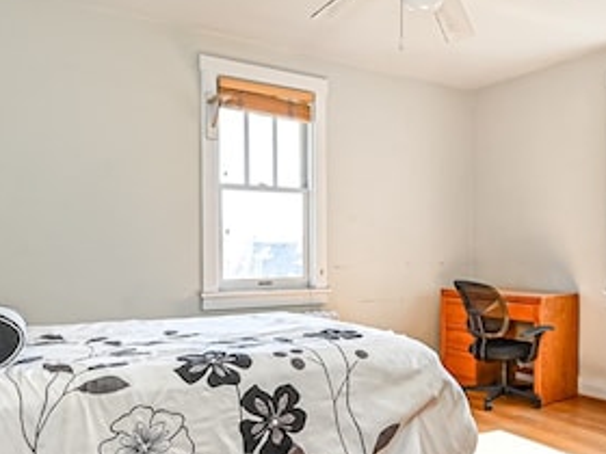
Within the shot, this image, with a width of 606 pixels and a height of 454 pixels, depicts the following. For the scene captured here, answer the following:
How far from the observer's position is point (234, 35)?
4.15 meters

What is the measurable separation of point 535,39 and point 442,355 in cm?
258

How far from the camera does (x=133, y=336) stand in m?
2.58

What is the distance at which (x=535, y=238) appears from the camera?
4520 millimetres

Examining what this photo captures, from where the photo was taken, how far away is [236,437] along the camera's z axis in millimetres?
1880

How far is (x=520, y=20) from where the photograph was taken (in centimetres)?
358

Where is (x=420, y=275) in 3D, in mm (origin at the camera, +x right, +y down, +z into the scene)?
(1038, 427, 4894)

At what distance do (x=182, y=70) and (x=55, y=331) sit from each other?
6.56ft

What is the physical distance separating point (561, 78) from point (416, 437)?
3334 mm

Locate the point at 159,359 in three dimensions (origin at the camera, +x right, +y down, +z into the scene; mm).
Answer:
(-448, 440, 1972)

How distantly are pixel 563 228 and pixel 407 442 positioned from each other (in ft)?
9.20

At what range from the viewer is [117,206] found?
385 cm

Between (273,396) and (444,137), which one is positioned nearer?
(273,396)

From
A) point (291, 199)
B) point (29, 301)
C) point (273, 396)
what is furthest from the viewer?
point (291, 199)

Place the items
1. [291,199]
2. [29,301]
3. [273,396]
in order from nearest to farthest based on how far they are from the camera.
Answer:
1. [273,396]
2. [29,301]
3. [291,199]

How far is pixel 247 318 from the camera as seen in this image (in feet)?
9.74

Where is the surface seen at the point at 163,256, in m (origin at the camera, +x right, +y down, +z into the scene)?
(-0.85, 0.21, 3.94)

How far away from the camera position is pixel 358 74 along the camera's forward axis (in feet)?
15.3

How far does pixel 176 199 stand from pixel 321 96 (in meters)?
1.32

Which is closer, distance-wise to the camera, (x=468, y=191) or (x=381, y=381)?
(x=381, y=381)

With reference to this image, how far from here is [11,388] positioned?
5.69 feet

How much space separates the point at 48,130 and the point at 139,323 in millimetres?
1398

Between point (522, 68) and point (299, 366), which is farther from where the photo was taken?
point (522, 68)
